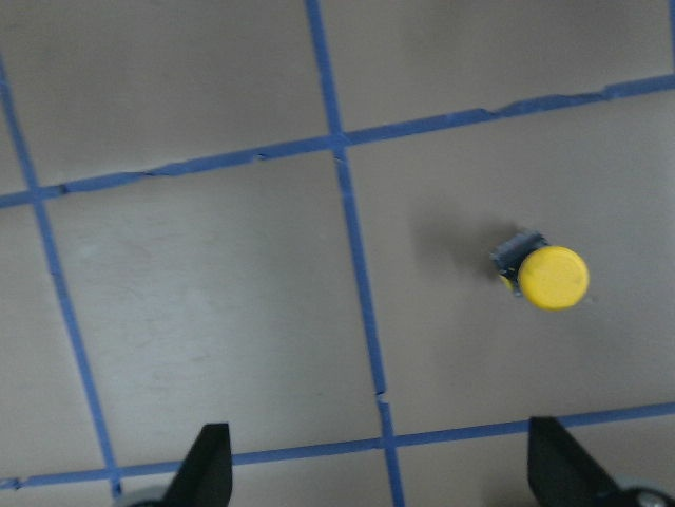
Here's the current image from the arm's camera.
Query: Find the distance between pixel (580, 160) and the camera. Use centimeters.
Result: About 34.4cm.
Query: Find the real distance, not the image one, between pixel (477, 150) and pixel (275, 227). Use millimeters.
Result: That's roughly 157mm.
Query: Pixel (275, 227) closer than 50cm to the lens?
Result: Yep.
